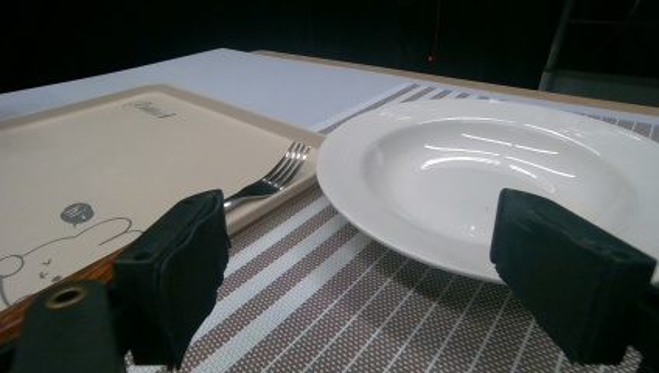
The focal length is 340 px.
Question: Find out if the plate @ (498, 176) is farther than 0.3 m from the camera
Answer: no

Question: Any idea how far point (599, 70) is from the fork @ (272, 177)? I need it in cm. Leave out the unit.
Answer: 171.6

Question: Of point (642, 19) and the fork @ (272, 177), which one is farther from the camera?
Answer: point (642, 19)

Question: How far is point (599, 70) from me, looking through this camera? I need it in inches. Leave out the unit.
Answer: 55.6

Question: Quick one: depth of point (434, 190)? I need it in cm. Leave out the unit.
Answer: 23.2

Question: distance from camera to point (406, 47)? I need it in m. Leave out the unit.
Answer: 1.842

